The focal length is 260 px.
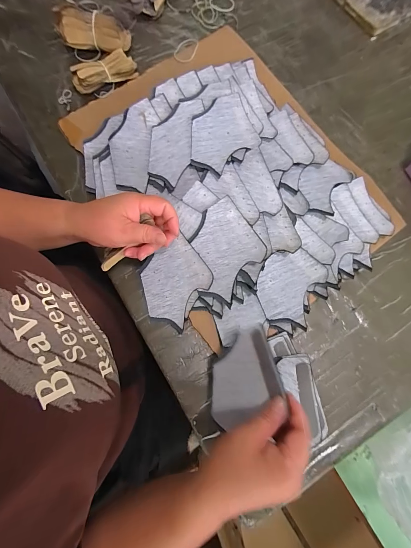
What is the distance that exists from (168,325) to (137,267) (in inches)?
3.90

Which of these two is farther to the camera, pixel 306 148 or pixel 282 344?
pixel 306 148

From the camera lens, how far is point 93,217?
1.008 feet

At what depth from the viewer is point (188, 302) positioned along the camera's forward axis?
0.378 meters

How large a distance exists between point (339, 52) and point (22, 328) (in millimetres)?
689

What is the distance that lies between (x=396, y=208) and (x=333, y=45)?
35.3 centimetres

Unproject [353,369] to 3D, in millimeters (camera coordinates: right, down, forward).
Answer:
(210, 135, 375)

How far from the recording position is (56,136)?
0.433 metres

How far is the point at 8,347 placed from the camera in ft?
0.691

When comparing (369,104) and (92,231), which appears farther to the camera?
(369,104)

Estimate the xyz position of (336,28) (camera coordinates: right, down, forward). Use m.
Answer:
(0.259, -0.486, 0.521)

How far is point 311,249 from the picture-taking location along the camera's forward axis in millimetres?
389

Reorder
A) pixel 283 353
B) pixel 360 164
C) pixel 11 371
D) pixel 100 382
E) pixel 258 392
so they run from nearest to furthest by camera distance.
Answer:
1. pixel 11 371
2. pixel 100 382
3. pixel 258 392
4. pixel 283 353
5. pixel 360 164

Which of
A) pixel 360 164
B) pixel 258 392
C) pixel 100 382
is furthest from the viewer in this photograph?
pixel 360 164

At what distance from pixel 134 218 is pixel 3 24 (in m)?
0.504

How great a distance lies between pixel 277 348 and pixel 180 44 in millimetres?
562

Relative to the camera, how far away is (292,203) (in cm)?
39.7

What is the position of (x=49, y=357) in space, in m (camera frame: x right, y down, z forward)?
(-0.137, 0.073, 0.232)

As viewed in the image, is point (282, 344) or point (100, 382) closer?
point (100, 382)

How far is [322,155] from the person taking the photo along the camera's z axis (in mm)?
412

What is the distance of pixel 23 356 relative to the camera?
0.217m

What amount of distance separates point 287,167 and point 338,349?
280 millimetres

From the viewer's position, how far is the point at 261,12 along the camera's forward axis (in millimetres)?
522
